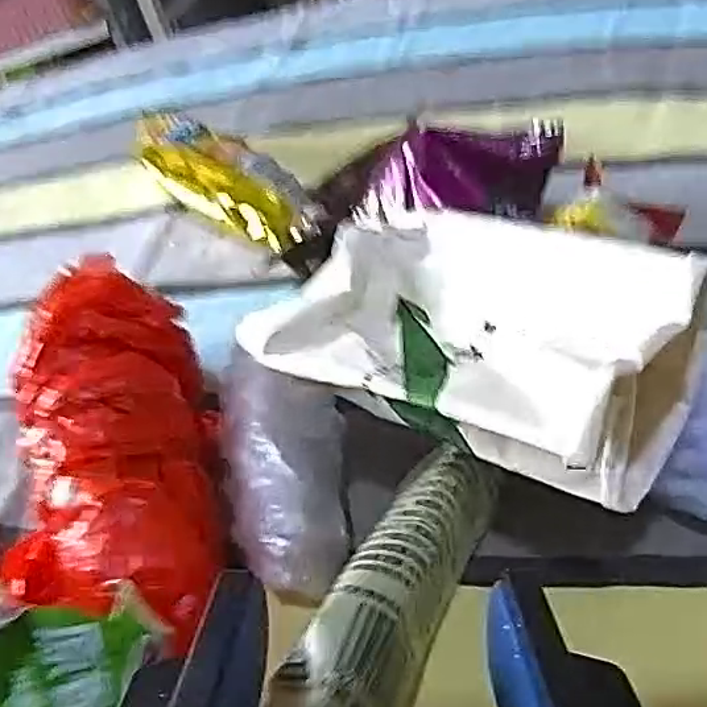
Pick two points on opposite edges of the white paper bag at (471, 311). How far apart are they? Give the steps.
Real span ≈ 7.6 cm
Endpoints: (329, 258), (692, 395)
Apparent span = √((692 − 329)² + (395 − 258)²) = 388 px
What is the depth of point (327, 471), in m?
0.18
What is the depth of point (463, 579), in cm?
16.9
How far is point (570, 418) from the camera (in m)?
0.12
